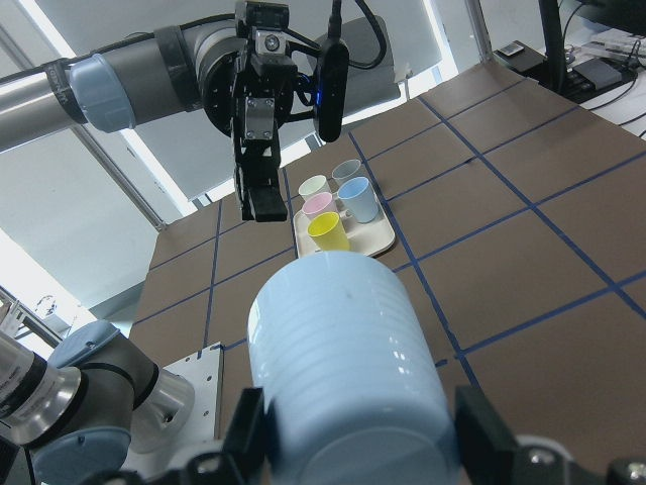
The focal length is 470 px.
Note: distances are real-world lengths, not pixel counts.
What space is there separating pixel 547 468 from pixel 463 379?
603 millimetres

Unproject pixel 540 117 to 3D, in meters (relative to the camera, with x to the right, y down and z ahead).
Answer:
(0.492, -0.285, 1.072)

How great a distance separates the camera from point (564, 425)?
1.856 ft

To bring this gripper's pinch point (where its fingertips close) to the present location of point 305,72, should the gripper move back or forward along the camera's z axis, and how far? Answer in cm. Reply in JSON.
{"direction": "forward", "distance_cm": 26.6}

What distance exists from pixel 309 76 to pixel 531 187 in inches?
25.08

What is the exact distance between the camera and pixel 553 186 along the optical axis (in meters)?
0.885

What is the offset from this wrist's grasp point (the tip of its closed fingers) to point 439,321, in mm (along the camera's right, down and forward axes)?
(176, 72, 610)

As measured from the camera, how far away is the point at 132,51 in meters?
0.459

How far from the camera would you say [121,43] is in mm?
467

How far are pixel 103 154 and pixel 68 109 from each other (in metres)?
0.986

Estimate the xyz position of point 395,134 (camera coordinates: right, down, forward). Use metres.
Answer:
(0.200, -0.307, 1.339)

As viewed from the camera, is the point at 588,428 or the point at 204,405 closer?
the point at 588,428

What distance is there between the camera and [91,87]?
457 mm

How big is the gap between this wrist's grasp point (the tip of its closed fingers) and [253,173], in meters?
0.246

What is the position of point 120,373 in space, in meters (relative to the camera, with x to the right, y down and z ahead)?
(-0.316, 0.202, 0.726)

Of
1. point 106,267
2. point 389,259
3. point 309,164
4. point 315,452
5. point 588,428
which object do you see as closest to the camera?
point 315,452

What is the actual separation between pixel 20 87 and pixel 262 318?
1.587ft

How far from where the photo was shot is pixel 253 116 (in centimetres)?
34.4

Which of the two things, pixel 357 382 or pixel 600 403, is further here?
pixel 600 403

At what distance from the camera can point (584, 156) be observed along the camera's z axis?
90.8 cm

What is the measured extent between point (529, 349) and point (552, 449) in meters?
0.605

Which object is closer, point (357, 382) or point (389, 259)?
point (357, 382)

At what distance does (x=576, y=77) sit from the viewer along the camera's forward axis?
4.066ft

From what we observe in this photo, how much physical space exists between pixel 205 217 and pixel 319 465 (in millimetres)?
1443

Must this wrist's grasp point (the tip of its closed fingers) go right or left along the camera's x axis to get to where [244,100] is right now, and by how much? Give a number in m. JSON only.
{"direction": "left", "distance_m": 0.070}

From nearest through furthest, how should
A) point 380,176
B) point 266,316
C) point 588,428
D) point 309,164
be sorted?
point 266,316
point 588,428
point 380,176
point 309,164

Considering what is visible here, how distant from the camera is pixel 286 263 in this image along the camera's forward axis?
110.2 cm
